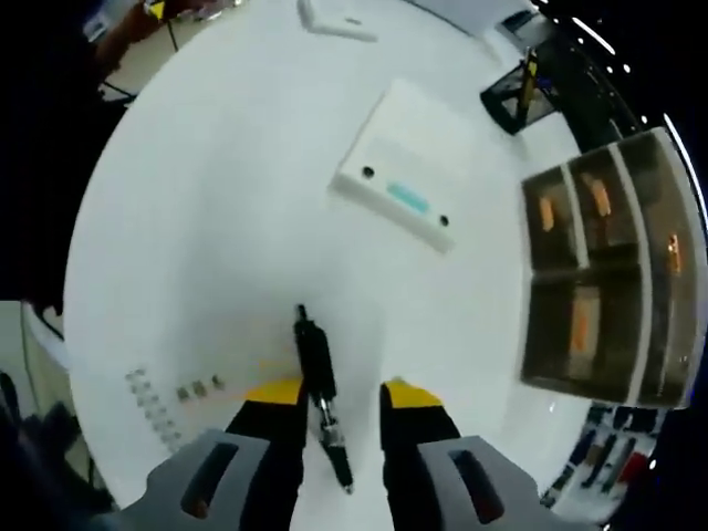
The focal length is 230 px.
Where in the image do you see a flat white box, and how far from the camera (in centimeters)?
[407,165], 13.9 centimeters

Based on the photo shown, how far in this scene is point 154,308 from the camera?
0.100m

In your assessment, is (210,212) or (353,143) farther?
(353,143)

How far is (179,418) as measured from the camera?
8.8cm

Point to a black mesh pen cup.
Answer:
(514, 94)

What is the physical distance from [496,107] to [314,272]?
317 mm

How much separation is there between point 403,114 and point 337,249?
4.64 inches

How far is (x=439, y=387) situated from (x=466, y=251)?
106 mm

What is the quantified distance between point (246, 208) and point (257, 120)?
0.224 feet

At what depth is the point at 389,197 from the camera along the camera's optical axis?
5.19 inches

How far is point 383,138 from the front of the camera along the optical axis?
0.446 ft

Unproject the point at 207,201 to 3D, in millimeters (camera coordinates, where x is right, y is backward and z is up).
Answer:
(-81, -115, 42)

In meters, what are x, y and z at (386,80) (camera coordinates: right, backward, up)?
(0.038, -0.166, 0.186)

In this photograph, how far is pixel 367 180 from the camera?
0.421 feet

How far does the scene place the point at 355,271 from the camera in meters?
0.138

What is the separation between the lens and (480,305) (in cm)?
16.8

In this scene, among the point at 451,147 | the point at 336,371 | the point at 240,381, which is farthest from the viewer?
the point at 451,147

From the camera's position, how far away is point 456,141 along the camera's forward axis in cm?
16.2

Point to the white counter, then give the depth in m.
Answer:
(199, 222), 0.113 m
